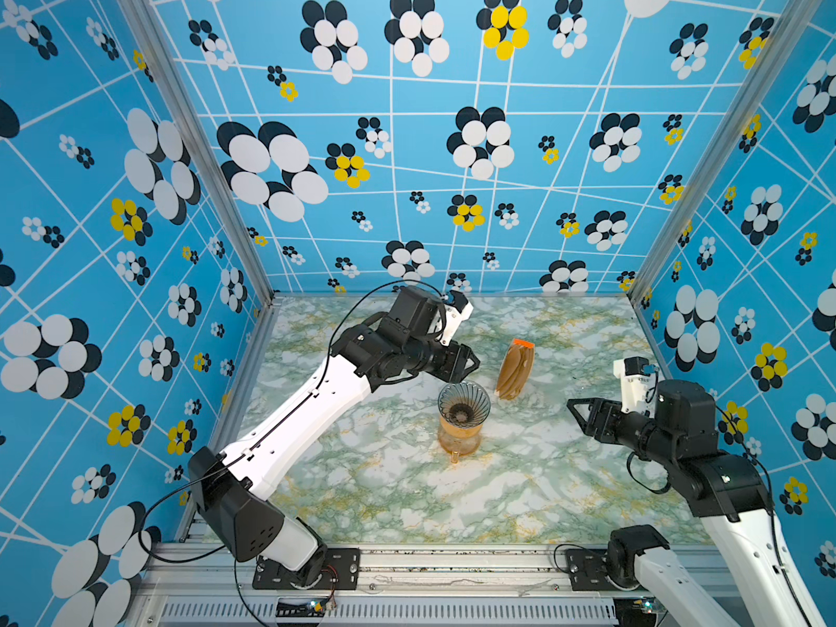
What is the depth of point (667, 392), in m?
0.52
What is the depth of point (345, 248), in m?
1.15
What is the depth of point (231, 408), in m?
1.03
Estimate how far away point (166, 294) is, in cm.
81.9
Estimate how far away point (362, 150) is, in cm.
91.6
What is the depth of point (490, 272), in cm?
121.5
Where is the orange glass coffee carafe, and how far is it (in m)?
(463, 446), 0.916 m
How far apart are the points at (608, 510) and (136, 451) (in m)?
0.96
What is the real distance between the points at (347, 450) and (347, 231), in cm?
59.7
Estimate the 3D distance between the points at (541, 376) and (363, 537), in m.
0.59
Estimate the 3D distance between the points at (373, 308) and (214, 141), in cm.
57.8
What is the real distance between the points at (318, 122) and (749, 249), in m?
0.98
